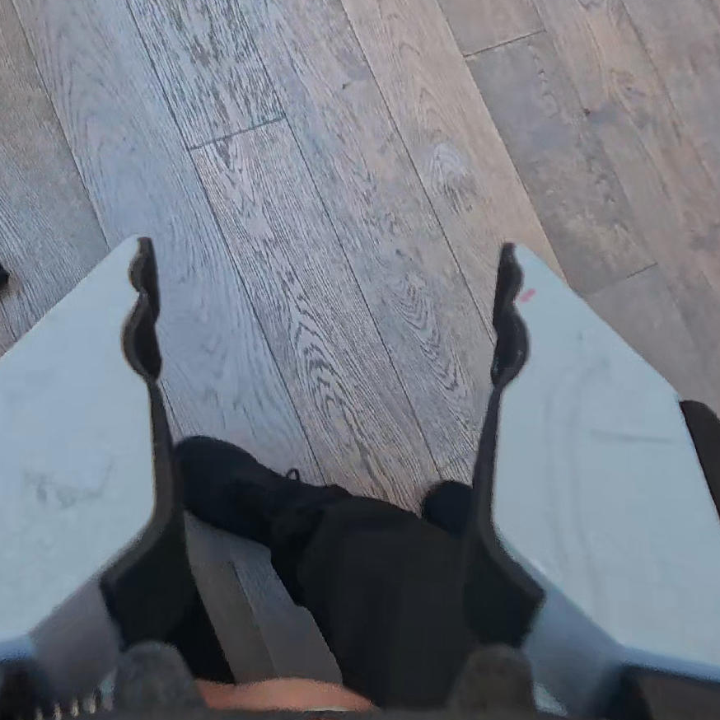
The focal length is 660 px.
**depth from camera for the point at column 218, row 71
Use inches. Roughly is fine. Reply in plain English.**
Approximately 40 inches.

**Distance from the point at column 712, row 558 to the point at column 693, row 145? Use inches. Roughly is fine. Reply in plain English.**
About 51 inches apart.

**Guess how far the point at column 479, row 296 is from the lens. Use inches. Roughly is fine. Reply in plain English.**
Roughly 42 inches.

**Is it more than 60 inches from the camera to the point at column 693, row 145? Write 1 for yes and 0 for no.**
0

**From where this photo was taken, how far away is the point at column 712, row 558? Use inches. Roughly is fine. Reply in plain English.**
Roughly 3 inches from the viewpoint.

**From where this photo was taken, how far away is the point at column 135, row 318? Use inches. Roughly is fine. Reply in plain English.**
4 inches or so.

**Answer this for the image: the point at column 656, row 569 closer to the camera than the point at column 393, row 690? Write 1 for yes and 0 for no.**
1

